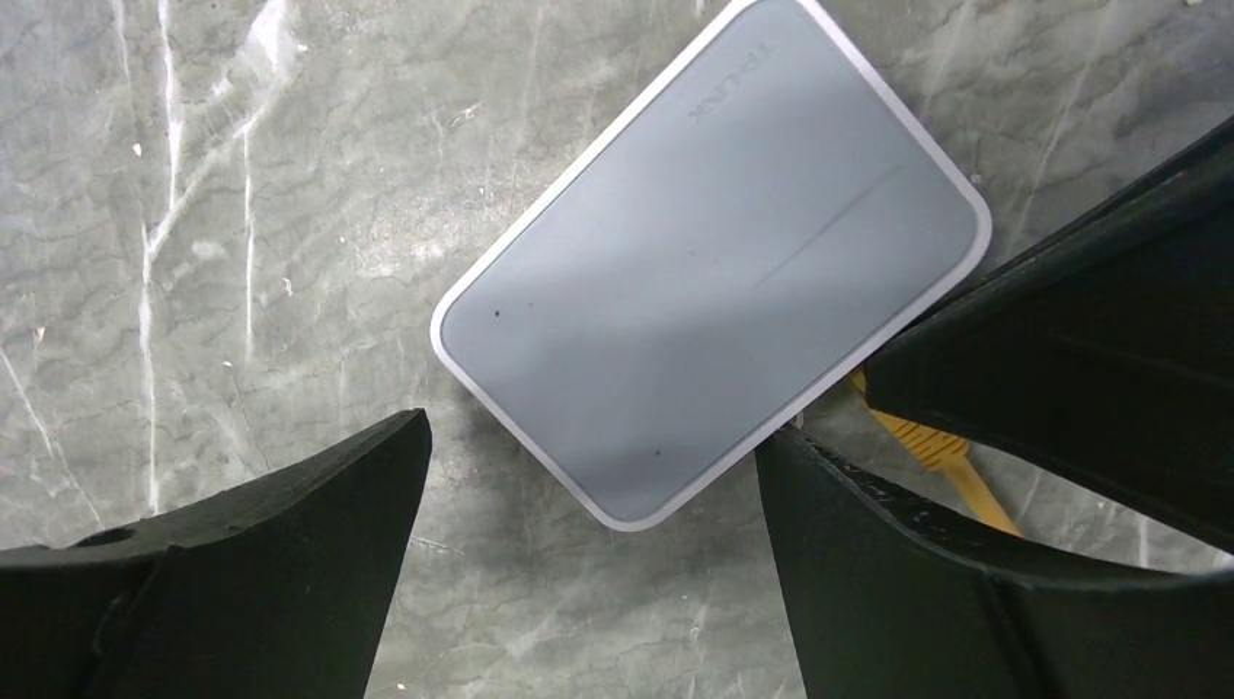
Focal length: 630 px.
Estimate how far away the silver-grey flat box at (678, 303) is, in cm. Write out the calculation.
Actual size ≈ 10.3 cm
Opposite edges: (528, 449), (894, 95)
Apparent size = √((894 - 528)² + (449 - 95)²) = 509 px
Depth = focal length · actual size / apparent size = 630 · 10.3 / 509 = 12.7 cm
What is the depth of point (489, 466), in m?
0.17
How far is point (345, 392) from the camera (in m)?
0.17
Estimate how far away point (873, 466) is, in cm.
15.6
